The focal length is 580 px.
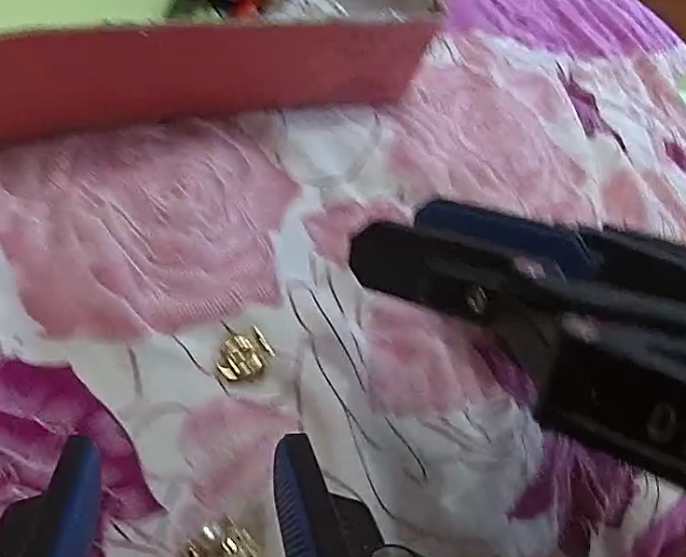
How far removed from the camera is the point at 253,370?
0.153m

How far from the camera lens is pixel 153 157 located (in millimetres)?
179

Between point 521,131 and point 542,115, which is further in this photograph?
point 542,115

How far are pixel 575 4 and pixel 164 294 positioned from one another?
58.4cm

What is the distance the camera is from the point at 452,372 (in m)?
0.184

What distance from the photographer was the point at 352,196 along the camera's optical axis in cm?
21.0

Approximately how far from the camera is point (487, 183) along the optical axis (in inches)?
9.71

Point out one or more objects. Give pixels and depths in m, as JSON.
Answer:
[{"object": "red cardboard box", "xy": [79, 84], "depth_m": 0.150}]

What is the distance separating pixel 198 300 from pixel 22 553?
9.7 centimetres

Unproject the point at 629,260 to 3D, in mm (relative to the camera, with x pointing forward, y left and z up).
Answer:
(156, -87, 6)

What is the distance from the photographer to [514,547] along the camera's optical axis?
0.164 m

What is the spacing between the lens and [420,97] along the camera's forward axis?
273mm

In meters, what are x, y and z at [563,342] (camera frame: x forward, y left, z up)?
(0.091, -0.038, -0.010)

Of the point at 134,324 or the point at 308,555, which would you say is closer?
the point at 308,555

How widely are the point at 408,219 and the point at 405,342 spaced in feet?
0.178

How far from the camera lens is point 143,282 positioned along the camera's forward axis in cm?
15.1

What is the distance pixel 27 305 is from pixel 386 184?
14.0 centimetres
